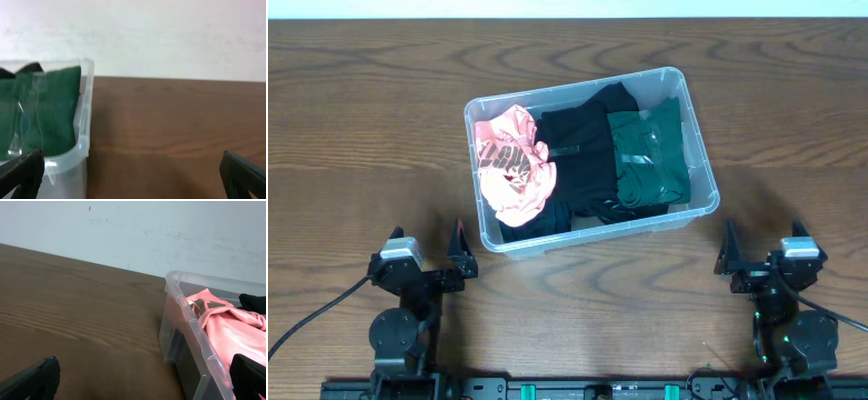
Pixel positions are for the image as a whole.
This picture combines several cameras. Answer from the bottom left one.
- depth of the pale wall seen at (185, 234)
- approx. 53.6 centimeters
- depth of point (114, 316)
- approx. 39.5 centimeters
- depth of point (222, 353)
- approx. 15.9 centimeters
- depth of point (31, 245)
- approx. 61.8 centimeters
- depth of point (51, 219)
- approx. 56.8 centimeters
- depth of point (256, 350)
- approx. 15.7 centimeters
